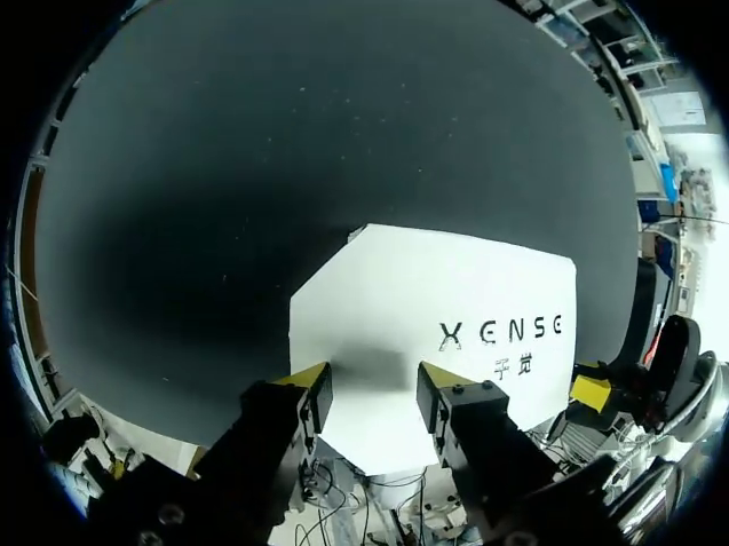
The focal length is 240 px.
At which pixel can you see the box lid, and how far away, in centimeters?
(456, 289), 13.4 centimeters

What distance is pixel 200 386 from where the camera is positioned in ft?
0.490

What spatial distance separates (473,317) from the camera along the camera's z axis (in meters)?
0.135

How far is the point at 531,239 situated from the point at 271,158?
0.235 m

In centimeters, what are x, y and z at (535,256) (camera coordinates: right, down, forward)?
(13.0, -1.3, 15.1)

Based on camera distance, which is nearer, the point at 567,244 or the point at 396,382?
the point at 396,382

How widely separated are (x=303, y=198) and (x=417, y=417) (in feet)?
0.515

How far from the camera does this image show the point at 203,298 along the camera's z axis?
145mm

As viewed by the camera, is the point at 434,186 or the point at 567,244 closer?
the point at 434,186

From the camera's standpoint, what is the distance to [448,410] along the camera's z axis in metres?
0.068

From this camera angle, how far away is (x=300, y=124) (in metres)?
0.146

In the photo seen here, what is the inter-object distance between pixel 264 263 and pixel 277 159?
0.072 meters

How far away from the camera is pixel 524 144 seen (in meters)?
0.182

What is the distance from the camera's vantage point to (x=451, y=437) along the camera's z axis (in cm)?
6.0

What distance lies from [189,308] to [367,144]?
0.177 m

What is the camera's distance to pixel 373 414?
12.2 centimetres

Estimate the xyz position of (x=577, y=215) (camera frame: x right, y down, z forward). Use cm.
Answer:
(26.4, -7.5, 20.7)

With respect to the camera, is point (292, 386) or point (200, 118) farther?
point (200, 118)
